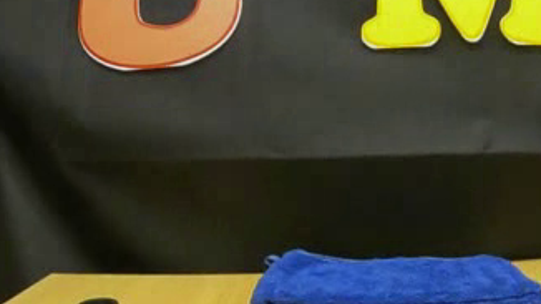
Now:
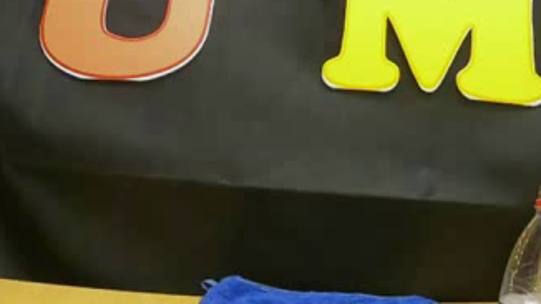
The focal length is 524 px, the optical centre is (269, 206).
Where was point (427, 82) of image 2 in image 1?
[470, 32]
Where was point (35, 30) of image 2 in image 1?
[74, 30]
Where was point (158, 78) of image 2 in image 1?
[199, 61]
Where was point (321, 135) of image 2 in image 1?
[370, 98]
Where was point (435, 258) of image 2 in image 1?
[509, 210]
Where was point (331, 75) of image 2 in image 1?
[371, 37]
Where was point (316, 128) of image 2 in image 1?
[364, 92]
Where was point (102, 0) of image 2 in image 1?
out of view
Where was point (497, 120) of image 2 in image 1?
out of view
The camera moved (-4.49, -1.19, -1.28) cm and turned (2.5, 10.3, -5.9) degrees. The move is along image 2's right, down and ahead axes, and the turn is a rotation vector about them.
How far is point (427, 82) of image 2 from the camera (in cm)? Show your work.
In image 1: (470, 32)
Lens distortion: too large to triangulate
Depth by eye ≈ 69.0 cm
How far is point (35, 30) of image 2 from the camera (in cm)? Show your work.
In image 1: (74, 30)
Lens distortion: too large to triangulate
Depth by eye ≈ 69.8 cm
